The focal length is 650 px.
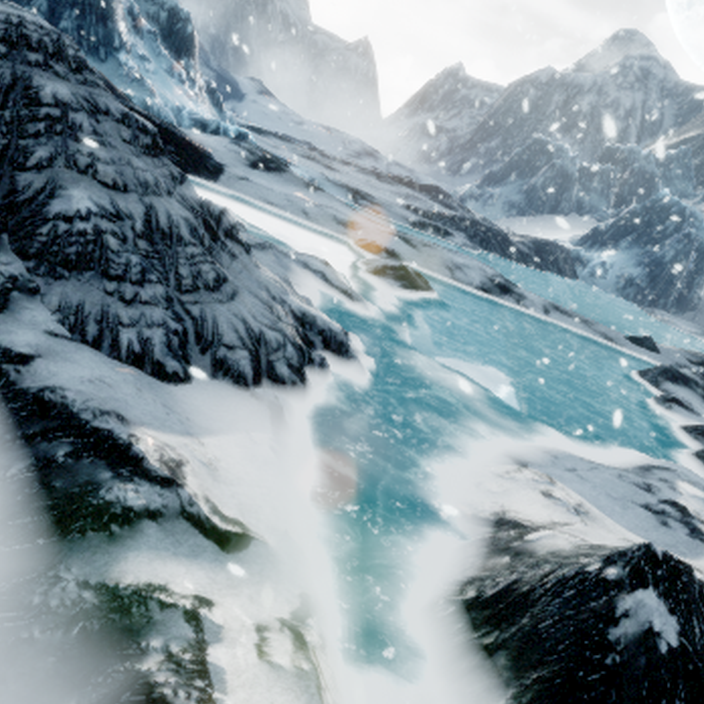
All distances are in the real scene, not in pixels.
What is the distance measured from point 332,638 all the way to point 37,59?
13.0 ft

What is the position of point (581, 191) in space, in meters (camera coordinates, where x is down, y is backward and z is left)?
(-11.87, -47.29, -16.91)

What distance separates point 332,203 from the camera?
43.5 feet

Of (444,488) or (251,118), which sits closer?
(444,488)

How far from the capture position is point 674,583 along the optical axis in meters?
2.31

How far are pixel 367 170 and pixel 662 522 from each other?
3343 cm

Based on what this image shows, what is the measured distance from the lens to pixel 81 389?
2.73 metres

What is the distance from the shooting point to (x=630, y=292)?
32.2 metres

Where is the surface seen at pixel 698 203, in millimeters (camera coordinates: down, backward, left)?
(-11047, -47612, -25699)

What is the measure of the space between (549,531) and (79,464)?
215 cm

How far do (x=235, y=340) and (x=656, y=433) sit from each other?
5.69m

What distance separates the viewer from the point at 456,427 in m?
4.86

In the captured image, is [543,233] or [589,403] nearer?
[589,403]

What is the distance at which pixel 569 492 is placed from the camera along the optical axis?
3.98m

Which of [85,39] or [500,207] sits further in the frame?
[500,207]

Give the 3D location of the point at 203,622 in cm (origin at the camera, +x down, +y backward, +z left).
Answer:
(79, -192, 43)

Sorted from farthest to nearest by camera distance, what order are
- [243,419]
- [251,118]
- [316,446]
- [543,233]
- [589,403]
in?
[251,118] > [543,233] > [589,403] > [316,446] > [243,419]

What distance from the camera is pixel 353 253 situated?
10692 millimetres

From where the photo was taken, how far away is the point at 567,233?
40.8m

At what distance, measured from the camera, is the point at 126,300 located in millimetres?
3451

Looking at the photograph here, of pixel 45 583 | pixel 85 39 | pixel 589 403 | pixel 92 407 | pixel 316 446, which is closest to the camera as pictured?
pixel 45 583

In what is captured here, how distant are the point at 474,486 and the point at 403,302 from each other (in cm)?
482

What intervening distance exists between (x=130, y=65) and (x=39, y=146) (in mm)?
13379
